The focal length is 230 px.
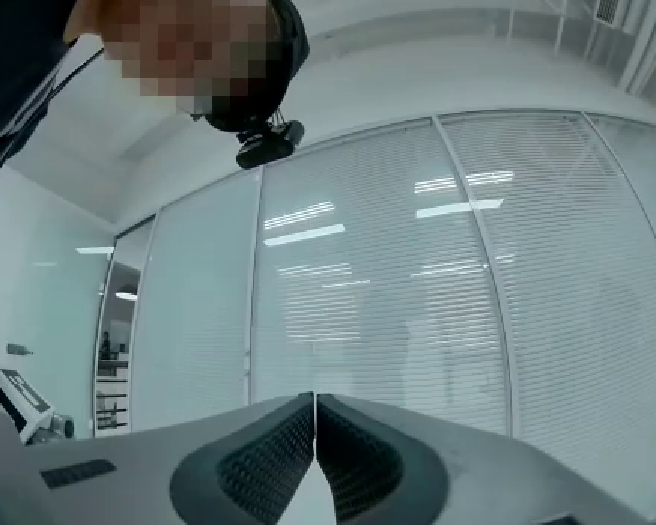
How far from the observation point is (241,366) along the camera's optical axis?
892mm

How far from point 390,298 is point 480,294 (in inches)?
13.23

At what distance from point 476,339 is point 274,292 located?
2.694 feet

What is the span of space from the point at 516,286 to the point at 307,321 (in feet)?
2.680

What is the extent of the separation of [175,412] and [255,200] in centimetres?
124.3

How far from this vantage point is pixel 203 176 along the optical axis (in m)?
1.506

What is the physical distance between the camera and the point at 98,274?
60.76 inches

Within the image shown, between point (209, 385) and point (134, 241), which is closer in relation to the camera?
point (209, 385)

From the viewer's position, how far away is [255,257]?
1.083 meters

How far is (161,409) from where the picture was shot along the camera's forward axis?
3.023 feet

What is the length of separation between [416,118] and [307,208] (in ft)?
2.594

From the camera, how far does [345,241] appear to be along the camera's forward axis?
0.982 m

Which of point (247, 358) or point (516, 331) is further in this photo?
point (247, 358)

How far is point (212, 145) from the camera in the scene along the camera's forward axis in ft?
5.393

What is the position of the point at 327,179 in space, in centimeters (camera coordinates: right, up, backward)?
(-0.1, 42.6, -114.3)

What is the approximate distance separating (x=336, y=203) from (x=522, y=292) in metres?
0.860

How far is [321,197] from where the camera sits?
1.110 metres

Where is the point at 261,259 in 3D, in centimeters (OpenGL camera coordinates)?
(-32.4, 1.7, -107.5)

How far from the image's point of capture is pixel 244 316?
97.8 centimetres

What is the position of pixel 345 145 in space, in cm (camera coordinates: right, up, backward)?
(10.2, 65.5, -120.8)

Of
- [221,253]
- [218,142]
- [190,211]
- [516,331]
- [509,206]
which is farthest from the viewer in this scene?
[218,142]

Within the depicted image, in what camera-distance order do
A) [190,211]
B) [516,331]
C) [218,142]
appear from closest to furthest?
[516,331] → [190,211] → [218,142]

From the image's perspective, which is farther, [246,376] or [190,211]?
[190,211]
